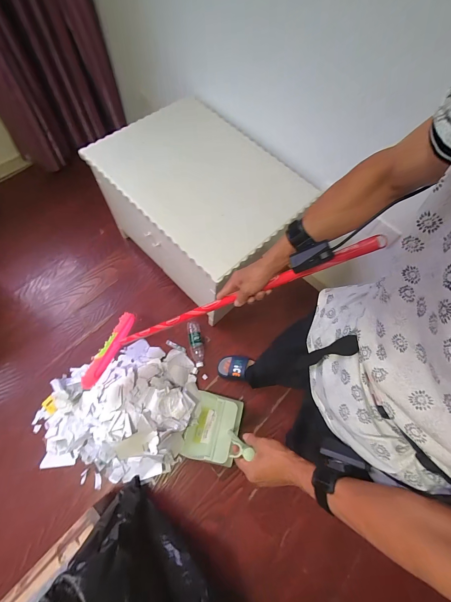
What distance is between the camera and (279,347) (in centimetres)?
94.5

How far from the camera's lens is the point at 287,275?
515 mm

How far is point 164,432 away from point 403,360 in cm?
106.5

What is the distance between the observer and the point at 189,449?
1168 mm

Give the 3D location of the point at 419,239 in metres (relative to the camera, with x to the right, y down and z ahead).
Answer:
(0.185, -0.059, 0.257)

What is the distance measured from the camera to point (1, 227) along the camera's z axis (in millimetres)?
1689

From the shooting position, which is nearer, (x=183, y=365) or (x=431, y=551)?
(x=431, y=551)

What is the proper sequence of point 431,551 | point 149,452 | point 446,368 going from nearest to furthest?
point 446,368 < point 431,551 < point 149,452

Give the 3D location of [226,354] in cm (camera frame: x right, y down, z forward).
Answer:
(0.3, 27.2, 136.3)

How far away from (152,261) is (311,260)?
125.2cm

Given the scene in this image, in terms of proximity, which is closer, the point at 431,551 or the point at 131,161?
the point at 431,551

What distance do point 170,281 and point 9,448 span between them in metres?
1.034

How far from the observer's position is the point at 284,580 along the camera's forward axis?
1042 mm

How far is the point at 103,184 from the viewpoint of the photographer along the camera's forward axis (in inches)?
48.10

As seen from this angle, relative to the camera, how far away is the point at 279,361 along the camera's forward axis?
3.088 ft

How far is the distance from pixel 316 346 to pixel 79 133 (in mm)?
1956

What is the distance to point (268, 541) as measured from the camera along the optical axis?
1.086 meters

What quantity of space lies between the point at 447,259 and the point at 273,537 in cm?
132.1

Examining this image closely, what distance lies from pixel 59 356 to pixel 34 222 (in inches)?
39.66

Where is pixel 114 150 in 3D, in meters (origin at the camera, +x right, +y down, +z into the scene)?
(-0.488, -0.662, 1.181)

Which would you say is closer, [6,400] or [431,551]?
[431,551]

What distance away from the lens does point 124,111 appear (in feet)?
6.410

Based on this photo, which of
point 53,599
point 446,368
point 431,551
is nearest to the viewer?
point 446,368
